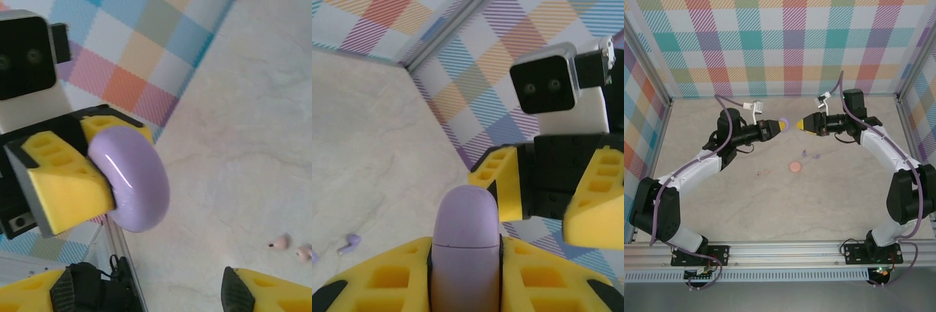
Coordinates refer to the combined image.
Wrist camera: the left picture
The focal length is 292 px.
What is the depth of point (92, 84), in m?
0.696
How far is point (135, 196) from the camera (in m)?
0.117
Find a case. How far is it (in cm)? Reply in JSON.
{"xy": [131, 181], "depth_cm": 11.5}
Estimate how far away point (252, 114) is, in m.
0.468
